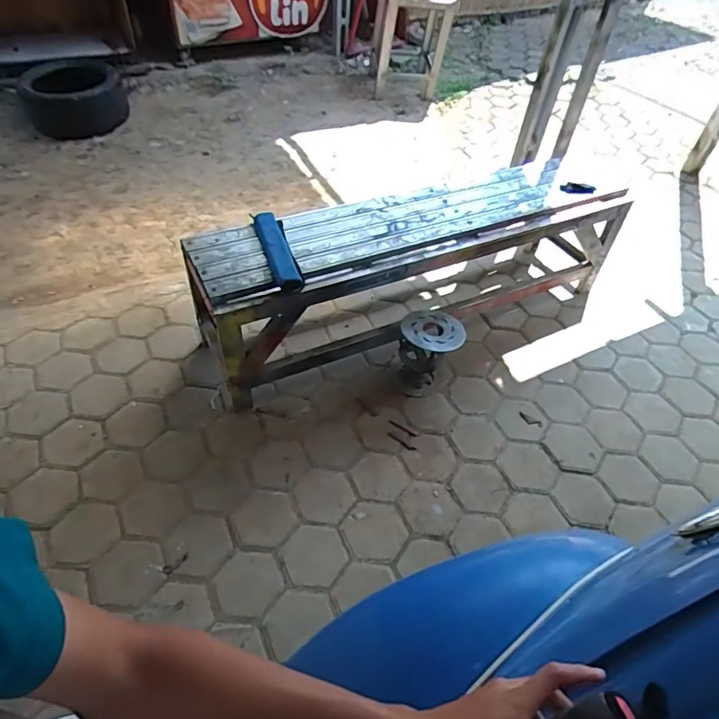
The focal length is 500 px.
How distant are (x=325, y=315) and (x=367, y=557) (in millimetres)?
1040

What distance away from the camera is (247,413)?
1.80 metres

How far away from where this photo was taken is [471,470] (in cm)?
175.4

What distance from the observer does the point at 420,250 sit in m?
1.73

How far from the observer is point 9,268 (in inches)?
90.82

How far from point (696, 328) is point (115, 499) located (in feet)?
8.02

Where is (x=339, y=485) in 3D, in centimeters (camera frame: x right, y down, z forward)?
(-6.8, 42.2, 168.9)

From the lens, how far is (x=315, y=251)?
1676mm

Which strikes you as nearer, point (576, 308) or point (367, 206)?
point (367, 206)

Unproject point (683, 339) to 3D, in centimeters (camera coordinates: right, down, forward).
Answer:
(141.8, -8.9, 219.9)

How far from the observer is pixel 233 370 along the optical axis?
1.64 metres

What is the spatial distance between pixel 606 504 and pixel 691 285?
1.39 meters

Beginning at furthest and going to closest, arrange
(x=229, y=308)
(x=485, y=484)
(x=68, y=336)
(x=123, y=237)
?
(x=123, y=237)
(x=68, y=336)
(x=485, y=484)
(x=229, y=308)

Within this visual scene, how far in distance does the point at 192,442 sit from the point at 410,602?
1108mm

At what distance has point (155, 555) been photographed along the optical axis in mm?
1468

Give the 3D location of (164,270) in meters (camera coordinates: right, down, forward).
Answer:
(-0.908, -0.414, 2.341)

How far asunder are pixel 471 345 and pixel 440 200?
0.61m

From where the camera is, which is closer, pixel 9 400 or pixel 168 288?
pixel 9 400

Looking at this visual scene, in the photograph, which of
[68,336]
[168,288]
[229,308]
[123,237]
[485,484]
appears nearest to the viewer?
[229,308]

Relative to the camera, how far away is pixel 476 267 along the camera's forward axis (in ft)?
7.89

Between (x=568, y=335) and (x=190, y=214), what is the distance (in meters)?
1.98

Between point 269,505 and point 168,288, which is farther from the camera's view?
point 168,288

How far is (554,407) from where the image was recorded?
76.52 inches
